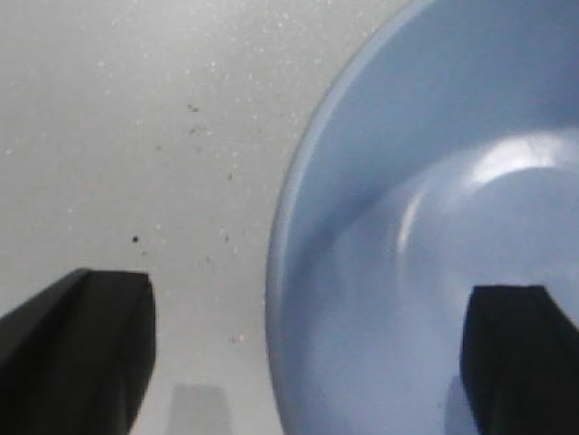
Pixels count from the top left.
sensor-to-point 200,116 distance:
180 mm
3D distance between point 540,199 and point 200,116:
92 mm
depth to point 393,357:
159 mm
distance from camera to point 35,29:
182 mm
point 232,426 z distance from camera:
177 mm
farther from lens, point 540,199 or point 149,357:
point 540,199
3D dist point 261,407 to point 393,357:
40 mm
